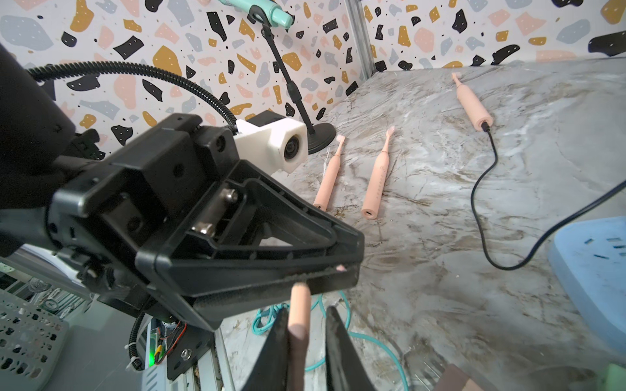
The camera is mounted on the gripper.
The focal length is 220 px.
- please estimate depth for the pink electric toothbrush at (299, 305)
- about 81 mm
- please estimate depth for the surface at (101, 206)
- about 75 mm
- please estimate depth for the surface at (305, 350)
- about 72 mm
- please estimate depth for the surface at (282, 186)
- about 115 mm
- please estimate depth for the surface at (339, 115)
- about 630 mm
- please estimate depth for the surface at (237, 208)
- about 111 mm
